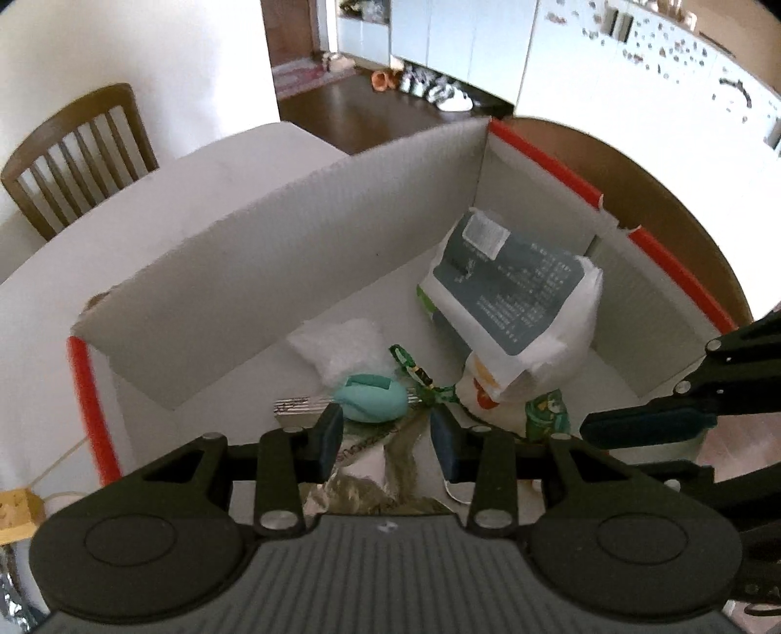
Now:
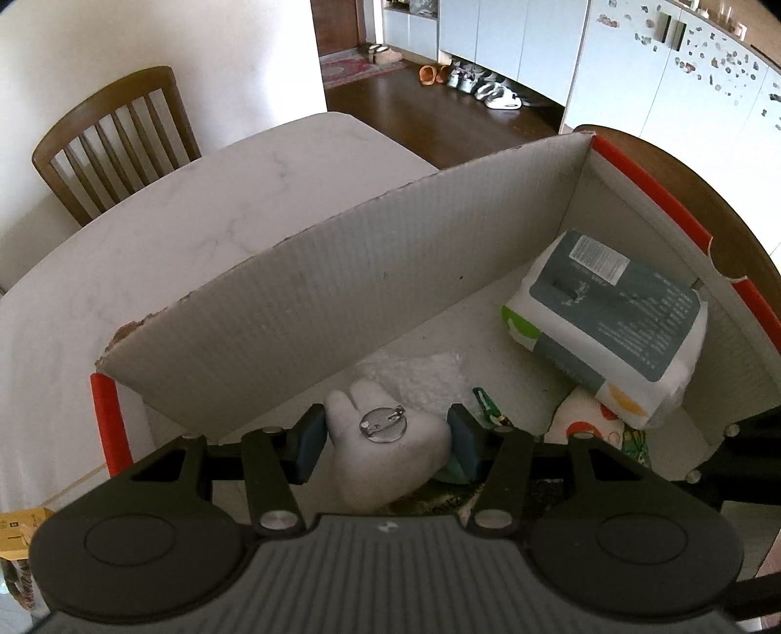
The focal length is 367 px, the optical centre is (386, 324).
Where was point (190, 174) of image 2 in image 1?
[146, 185]
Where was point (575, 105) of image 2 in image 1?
[523, 103]
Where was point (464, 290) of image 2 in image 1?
[384, 267]
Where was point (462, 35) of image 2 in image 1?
[413, 40]
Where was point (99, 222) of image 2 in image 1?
[64, 234]
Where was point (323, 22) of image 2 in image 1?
[276, 31]
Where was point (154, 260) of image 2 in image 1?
[117, 262]
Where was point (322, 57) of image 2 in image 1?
[277, 67]
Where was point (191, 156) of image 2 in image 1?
[149, 170]
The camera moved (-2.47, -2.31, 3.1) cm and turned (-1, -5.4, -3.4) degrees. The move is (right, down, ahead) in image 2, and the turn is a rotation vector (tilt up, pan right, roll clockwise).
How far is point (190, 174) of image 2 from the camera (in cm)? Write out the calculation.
In image 1: (146, 185)
Lens distortion: too large to triangulate
Depth: about 33.6 cm
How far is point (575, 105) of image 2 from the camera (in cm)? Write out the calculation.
In image 1: (523, 103)
Lens distortion: too large to triangulate
Depth: about 139.5 cm
